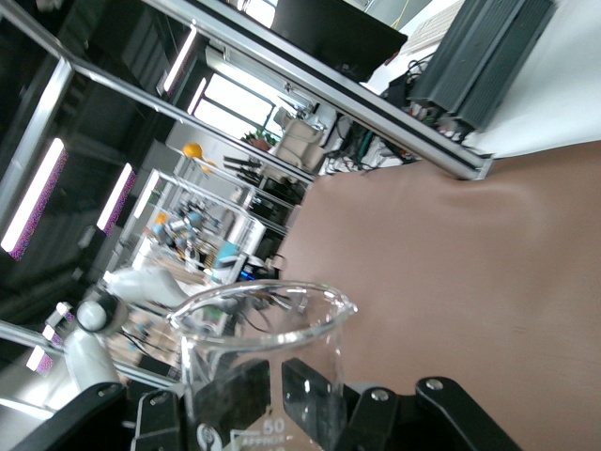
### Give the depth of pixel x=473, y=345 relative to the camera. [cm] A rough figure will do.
Roughly 46 centimetres from the viewpoint.

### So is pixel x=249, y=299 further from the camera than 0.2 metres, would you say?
No.

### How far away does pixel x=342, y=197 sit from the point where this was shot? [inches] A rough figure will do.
The camera is 48 inches from pixel x=342, y=197.

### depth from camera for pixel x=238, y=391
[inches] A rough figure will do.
Around 4 inches.

